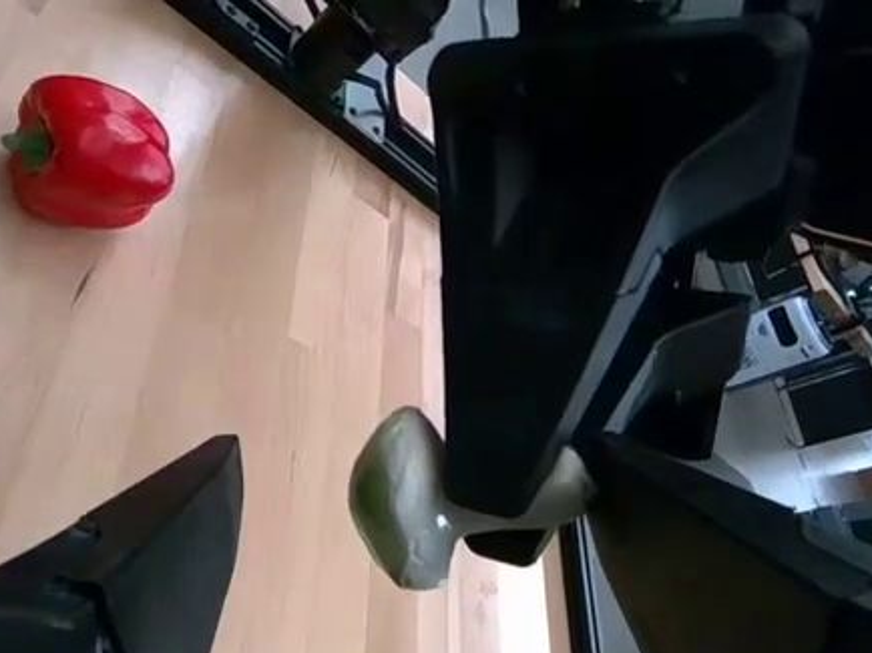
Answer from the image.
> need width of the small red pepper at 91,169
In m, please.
That'd be about 0.084m.
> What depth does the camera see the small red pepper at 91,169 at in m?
Depth: 0.357m.
